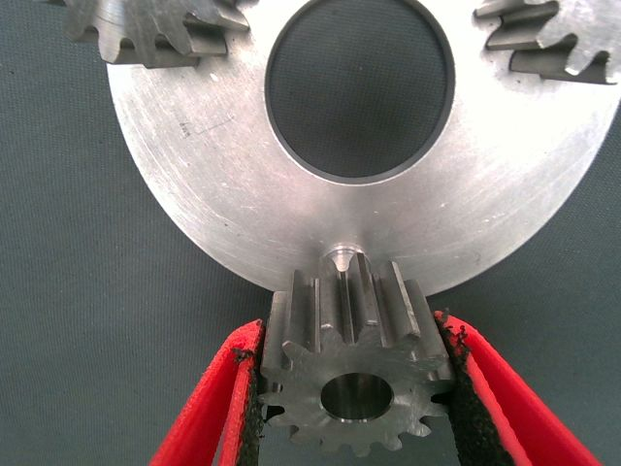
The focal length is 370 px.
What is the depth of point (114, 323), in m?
0.149
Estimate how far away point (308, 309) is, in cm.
8.2
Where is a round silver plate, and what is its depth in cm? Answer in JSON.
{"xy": [520, 136], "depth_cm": 10.5}
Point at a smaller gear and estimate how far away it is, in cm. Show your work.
Pixel: (354, 366)
Endpoints: (266, 341), (449, 367)
Span in the image = sqrt((449 - 266)^2 + (367 - 341)^2) = 185 px
True span: about 3.9 cm
Depth = focal length * true span / span in the image = 370 * 3.9 / 185 = 7.8 cm
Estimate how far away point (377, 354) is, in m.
0.073
